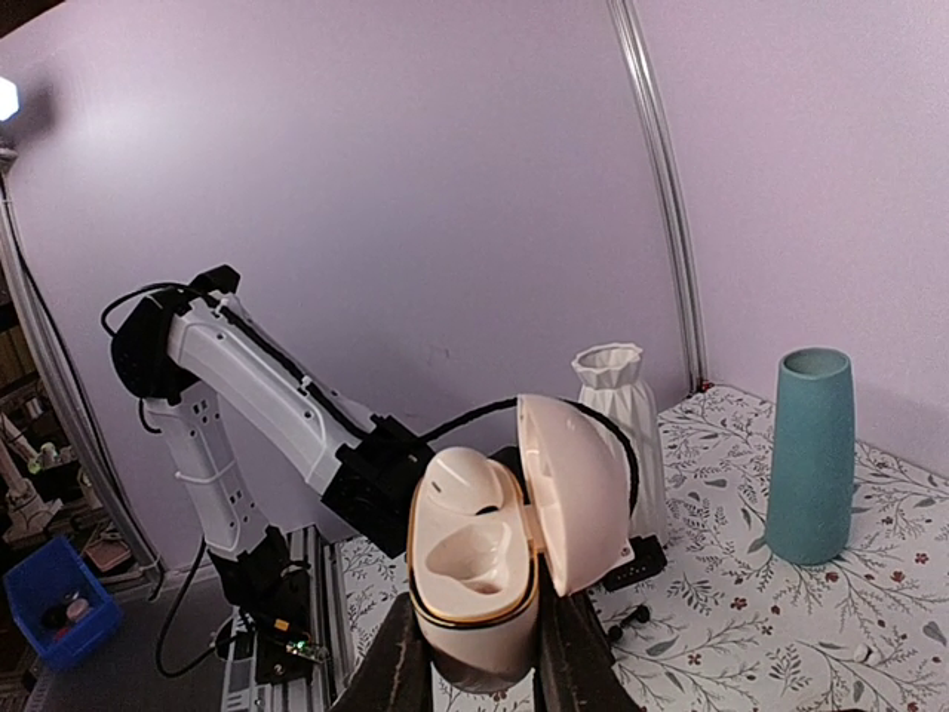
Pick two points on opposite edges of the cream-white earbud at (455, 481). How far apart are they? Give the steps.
Real size ≈ 1.5 cm
Endpoints: (424, 481), (498, 481)
Size in pixels = 498 − 424 = 74 px
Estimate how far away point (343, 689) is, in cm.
6.0
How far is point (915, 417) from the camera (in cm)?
46.1
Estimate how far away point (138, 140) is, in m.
0.55
